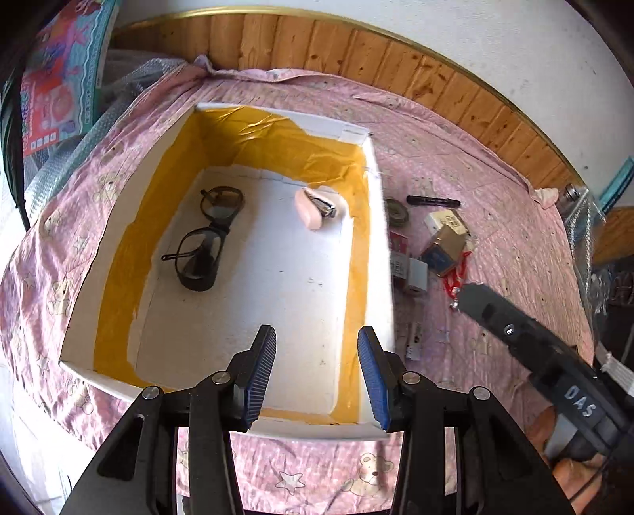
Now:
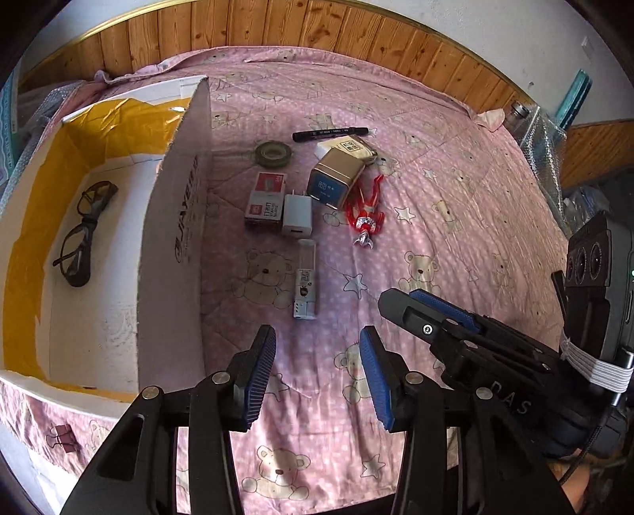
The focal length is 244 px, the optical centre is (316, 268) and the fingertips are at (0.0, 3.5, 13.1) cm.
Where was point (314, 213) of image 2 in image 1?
[427, 277]
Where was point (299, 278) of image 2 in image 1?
[414, 329]
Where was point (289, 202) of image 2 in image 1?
[412, 265]
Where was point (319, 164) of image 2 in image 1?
[437, 238]
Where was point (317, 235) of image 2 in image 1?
[425, 296]
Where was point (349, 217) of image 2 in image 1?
[445, 284]
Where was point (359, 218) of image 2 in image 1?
[454, 287]
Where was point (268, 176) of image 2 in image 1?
[396, 236]
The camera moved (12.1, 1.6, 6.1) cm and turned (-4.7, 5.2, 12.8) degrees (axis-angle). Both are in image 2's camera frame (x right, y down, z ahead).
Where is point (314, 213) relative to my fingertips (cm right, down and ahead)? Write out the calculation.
Match in image 1: (427, 277)
Lens distortion: too large to triangulate
Depth ~ 27.3 cm
Right of the camera ~ -0.3 cm
Down from the camera ~ -6.3 cm
From the fingertips = (right, down, depth) - fingertips = (-0.3, -6.3, 27.3) - (0.0, 3.5, 13.1) = (-0.3, -9.8, 14.2) cm
Between the fingers? no
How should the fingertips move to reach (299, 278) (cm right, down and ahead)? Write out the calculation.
Match in image 1: (414, 329)
Lens distortion: too large to triangulate
Depth ~ 23.0 cm
Right of the camera = (x - centre x) * depth / focal length = (299 - 316) * 23.0 / 244 = -1.6 cm
Down from the camera = (y - centre y) * depth / focal length = (278 - 268) * 23.0 / 244 = 0.9 cm
From the fingertips = (right, down, depth) - fingertips = (-1.6, 0.9, 23.0) - (0.0, 3.5, 13.1) = (-1.6, -2.6, 9.9) cm
Between the fingers? no
